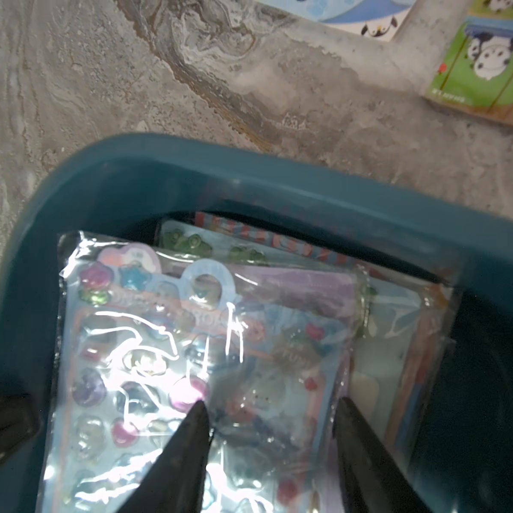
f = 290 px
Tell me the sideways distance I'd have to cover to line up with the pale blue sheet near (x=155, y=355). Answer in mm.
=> About 39 mm left, I think.
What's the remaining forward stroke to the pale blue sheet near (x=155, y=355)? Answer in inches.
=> The pale blue sheet near (x=155, y=355) is 0.2 in ahead.
